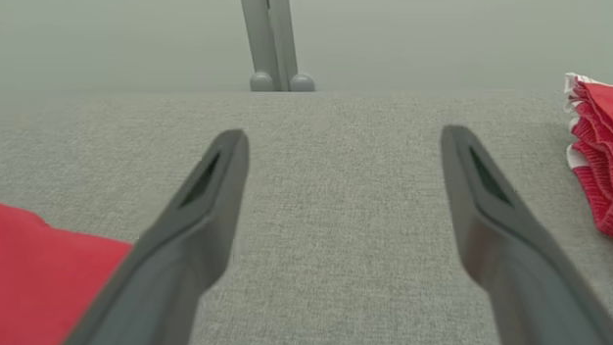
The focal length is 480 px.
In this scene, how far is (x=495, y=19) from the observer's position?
664 mm

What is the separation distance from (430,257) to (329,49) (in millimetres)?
517

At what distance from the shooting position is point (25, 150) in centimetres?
42.1

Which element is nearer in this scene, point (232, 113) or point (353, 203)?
point (353, 203)

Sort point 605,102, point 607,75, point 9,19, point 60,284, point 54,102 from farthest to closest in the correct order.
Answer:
point 9,19 > point 607,75 > point 54,102 > point 605,102 > point 60,284

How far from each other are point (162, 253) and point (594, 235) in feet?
0.90

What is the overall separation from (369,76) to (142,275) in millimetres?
709

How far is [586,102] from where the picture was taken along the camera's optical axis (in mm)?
316

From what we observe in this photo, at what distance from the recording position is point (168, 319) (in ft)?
0.24

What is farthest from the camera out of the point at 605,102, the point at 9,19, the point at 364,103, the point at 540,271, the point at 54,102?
the point at 9,19

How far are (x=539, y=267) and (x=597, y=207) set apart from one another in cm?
25.4

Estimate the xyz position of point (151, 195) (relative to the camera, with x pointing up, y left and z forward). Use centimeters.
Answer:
(-1.5, 10.7, 34.7)

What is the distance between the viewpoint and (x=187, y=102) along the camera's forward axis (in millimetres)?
470

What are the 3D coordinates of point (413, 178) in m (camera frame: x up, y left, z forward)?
(-0.004, -0.074, 0.334)

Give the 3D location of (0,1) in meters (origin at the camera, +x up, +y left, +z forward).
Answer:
(0.283, 0.508, 0.788)

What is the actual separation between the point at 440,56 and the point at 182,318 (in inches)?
27.63

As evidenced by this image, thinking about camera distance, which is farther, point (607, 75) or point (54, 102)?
point (607, 75)

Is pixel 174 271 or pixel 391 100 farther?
pixel 391 100

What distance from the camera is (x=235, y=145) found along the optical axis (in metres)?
0.10

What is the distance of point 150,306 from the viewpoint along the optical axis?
0.07m

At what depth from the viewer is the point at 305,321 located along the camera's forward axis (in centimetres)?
25.8

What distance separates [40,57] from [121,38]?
16.7cm

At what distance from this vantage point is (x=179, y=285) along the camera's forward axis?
0.255 ft
